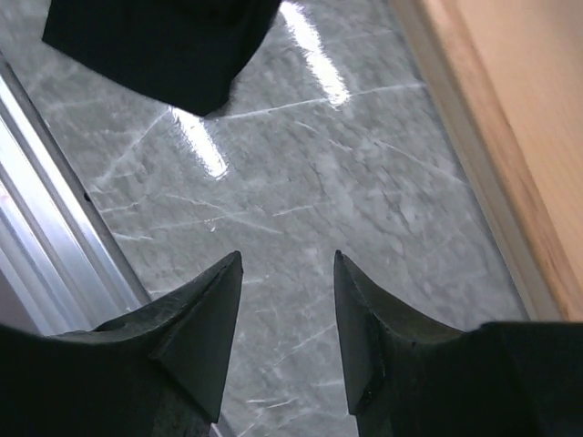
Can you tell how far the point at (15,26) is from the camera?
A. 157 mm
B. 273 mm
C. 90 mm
B
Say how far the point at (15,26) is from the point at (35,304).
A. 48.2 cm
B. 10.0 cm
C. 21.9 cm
C
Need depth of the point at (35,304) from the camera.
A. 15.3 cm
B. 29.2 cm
B
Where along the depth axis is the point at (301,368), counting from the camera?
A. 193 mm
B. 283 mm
B
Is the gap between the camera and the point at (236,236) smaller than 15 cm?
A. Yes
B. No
B
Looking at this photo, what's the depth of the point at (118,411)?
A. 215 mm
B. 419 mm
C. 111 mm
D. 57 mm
D
